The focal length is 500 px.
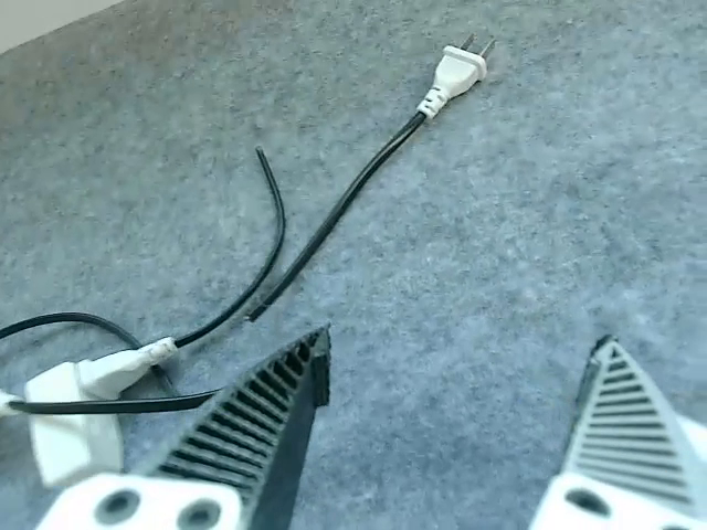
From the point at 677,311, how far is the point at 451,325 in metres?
0.08

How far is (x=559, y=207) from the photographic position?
0.21 metres

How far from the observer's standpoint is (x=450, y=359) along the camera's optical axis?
203mm

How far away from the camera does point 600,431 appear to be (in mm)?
89

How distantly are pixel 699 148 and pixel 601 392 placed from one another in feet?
0.54

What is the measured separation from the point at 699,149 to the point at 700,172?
0.01m

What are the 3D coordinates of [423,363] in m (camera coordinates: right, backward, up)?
(0.030, -0.205, -0.040)

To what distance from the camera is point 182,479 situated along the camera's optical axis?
83mm

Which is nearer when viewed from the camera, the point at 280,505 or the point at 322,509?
the point at 280,505

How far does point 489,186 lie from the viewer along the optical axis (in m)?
0.23

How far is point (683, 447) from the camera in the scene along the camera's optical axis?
8.2 centimetres

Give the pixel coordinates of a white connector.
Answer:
(77,420)

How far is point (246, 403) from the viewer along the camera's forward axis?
10.2 centimetres

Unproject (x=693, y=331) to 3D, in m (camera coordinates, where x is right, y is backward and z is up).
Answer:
(0.125, -0.184, -0.024)

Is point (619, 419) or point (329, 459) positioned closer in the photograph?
point (619, 419)

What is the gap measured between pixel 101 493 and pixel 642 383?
0.319ft

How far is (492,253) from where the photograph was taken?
0.21 metres

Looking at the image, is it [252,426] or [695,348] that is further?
[695,348]
